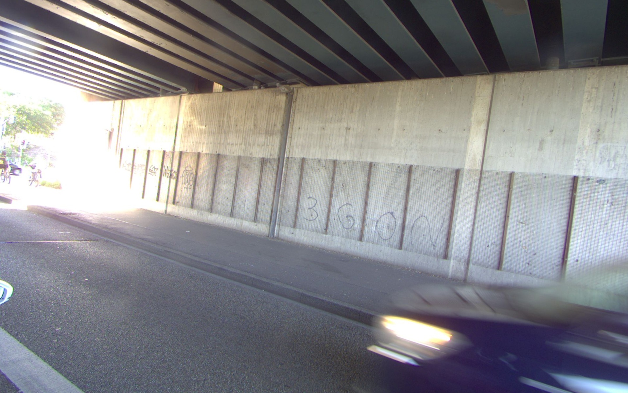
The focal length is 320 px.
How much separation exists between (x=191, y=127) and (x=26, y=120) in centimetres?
6015

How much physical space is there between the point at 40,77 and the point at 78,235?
39.6 feet

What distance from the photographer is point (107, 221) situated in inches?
370

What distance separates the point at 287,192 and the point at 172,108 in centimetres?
673

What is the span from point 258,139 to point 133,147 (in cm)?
728

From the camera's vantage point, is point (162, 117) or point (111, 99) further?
point (111, 99)

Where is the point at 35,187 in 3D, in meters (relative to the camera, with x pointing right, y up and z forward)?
(-14.75, 0.88, 16.99)

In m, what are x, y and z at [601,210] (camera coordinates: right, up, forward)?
(5.34, -0.09, 6.02)

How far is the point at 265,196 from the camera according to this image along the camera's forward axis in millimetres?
10158

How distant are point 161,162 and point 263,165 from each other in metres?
5.35

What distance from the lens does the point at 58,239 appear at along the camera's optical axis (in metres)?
7.08

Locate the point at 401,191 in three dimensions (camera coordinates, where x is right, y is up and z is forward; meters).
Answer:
(2.13, 0.34, 7.98)

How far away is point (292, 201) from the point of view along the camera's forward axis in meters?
9.62

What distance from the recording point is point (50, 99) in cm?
6913

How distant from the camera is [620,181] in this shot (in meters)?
5.90

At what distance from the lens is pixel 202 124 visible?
11.9 meters

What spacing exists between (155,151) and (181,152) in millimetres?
1740

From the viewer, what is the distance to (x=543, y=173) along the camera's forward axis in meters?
6.51

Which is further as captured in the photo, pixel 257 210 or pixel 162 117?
pixel 162 117

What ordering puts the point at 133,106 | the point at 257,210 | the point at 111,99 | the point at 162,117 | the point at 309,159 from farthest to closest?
1. the point at 111,99
2. the point at 133,106
3. the point at 162,117
4. the point at 257,210
5. the point at 309,159

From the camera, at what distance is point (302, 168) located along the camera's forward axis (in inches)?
372

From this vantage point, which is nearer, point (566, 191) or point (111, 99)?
point (566, 191)

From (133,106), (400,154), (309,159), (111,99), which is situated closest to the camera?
(400,154)
